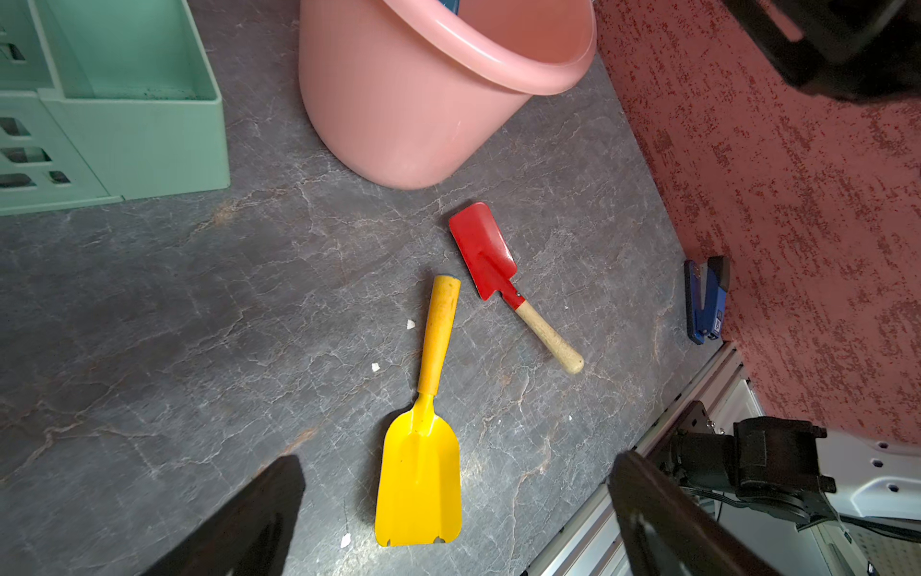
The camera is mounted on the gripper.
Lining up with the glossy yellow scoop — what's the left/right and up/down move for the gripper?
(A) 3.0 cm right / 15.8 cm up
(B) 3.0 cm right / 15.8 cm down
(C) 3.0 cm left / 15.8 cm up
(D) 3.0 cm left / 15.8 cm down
(D) 3.0 cm left / 15.8 cm down
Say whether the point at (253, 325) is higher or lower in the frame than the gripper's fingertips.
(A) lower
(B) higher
(B) higher
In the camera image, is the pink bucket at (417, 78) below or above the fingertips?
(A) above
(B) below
(A) above
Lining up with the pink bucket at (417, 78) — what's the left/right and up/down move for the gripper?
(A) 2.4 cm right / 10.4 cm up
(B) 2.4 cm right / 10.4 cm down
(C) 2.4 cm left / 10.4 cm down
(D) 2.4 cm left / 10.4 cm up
(D) 2.4 cm left / 10.4 cm up
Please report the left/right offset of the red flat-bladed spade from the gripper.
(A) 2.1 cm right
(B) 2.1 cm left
(A) 2.1 cm right
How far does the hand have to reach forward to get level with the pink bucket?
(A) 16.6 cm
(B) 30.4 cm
(A) 16.6 cm
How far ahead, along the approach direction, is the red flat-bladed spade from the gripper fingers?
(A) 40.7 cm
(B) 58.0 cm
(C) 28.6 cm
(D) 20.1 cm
(C) 28.6 cm
